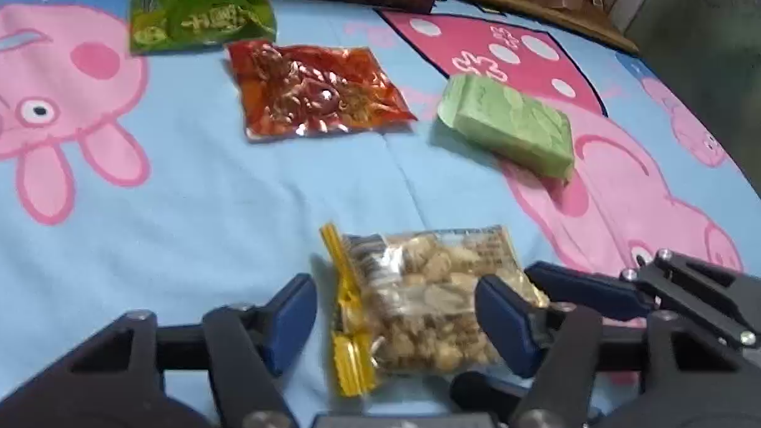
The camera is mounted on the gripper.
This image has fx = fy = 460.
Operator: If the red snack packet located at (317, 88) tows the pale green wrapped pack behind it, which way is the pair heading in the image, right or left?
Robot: Left
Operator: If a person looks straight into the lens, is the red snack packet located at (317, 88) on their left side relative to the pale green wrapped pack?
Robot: No
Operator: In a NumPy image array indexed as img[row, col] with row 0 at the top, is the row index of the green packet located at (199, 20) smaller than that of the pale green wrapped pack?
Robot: Yes
